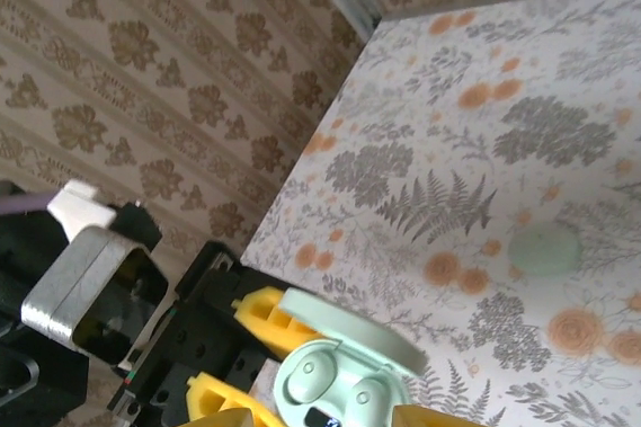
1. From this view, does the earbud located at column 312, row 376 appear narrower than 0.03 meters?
yep
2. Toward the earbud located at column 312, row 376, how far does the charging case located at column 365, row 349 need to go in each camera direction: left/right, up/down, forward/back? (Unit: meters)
left by 0.018 meters, down by 0.016 meters, forward by 0.027 meters
